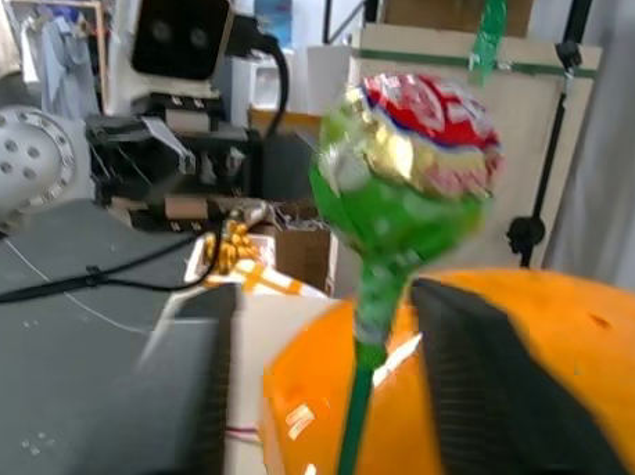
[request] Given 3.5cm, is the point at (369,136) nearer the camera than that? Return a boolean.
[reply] false
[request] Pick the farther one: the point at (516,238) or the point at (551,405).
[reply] the point at (516,238)
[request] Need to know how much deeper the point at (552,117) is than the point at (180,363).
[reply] 90.3cm
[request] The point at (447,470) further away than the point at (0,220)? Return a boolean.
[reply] false
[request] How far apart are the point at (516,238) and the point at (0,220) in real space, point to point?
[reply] 90.2cm
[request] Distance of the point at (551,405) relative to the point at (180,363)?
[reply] 4.6cm
